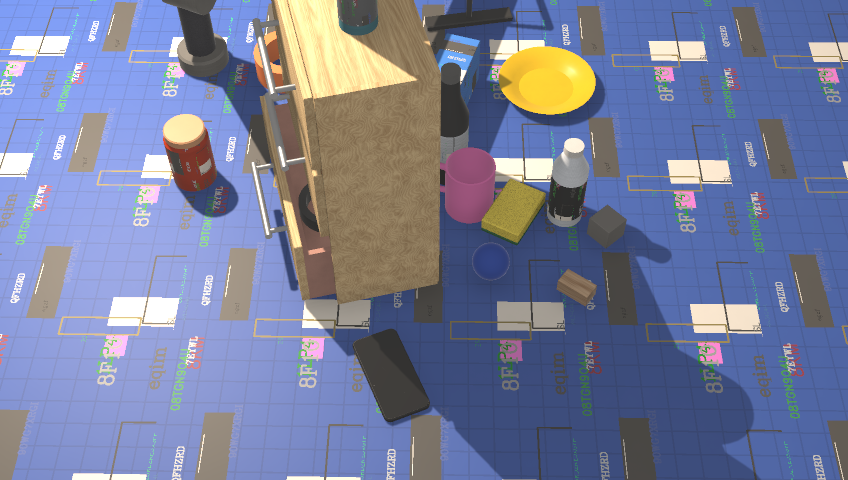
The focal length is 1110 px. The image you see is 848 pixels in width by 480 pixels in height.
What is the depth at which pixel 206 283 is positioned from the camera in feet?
5.558

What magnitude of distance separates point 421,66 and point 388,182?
187mm

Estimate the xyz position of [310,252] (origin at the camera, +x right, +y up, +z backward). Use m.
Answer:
(-0.163, -0.018, -1.585)

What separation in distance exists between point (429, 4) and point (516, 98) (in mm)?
303

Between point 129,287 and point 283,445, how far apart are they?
37.0cm

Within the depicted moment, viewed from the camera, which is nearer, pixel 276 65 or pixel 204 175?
pixel 204 175

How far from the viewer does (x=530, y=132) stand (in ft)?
6.181

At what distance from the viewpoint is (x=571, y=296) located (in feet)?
5.477

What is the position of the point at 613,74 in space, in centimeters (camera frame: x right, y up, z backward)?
(33.7, 29.5, -196.9)

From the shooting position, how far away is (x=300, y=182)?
5.914 feet

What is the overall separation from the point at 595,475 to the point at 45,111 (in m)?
1.123

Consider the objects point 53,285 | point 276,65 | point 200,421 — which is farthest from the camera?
point 276,65

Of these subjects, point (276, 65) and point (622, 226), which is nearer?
point (622, 226)

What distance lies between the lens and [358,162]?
1432 mm

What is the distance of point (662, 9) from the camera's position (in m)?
2.075

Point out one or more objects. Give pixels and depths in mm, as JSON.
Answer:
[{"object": "mug", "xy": [468, 196], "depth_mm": 1711}, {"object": "phone", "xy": [391, 375], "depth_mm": 1584}]

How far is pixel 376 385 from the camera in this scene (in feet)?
5.164

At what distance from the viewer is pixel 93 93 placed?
1.946 m
